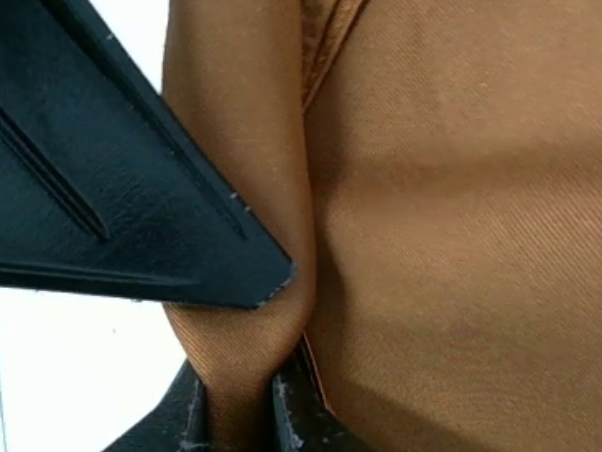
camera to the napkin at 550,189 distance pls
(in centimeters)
About 11.0 cm.
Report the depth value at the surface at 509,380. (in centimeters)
About 11.6 cm.
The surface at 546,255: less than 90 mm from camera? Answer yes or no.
No.
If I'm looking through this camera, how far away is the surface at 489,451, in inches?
About 4.7 in.
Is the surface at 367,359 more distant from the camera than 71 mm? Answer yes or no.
Yes.
